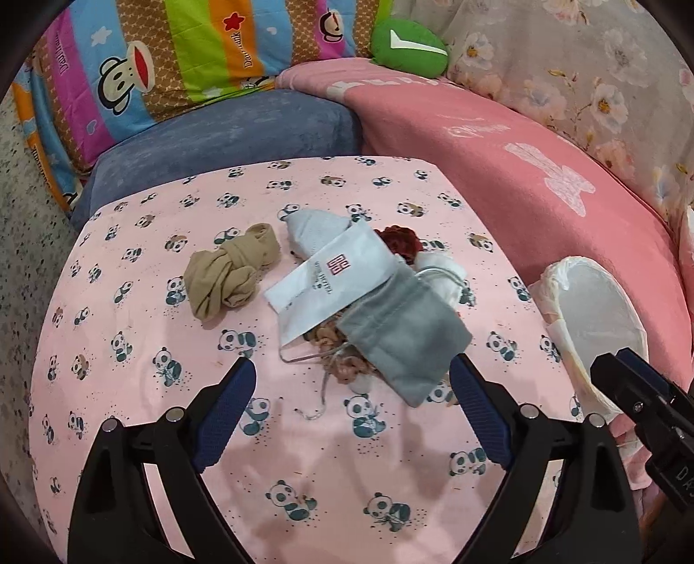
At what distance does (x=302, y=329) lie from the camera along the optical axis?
20.1cm

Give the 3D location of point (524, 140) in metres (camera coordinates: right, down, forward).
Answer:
(0.433, -0.365, 0.502)

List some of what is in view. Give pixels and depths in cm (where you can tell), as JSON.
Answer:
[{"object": "knotted tan stocking", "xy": [225, 272], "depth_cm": 20.6}, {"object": "grey drawstring pouch", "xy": [404, 333], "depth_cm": 18.7}, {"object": "loose cord", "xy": [324, 401]}, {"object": "table", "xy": [130, 348], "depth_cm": 18.7}, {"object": "red logo", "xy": [338, 264], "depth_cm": 20.8}]

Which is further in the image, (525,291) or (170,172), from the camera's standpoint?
(170,172)

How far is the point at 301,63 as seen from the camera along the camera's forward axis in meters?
0.719

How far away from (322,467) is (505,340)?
20.0 cm

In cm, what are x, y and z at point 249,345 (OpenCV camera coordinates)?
(-8.7, 5.2, 20.8)

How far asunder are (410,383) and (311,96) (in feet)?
2.670

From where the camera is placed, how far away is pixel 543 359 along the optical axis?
216mm

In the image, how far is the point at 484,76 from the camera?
0.744 meters

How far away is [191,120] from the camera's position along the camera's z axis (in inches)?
21.77

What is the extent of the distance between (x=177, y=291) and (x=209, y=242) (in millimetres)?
71

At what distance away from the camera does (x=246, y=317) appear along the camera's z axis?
223mm

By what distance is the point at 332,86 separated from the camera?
0.609 meters

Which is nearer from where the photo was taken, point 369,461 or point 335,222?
point 369,461

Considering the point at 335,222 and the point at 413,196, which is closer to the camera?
the point at 335,222

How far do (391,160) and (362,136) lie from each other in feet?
1.060

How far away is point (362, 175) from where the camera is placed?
1.215ft
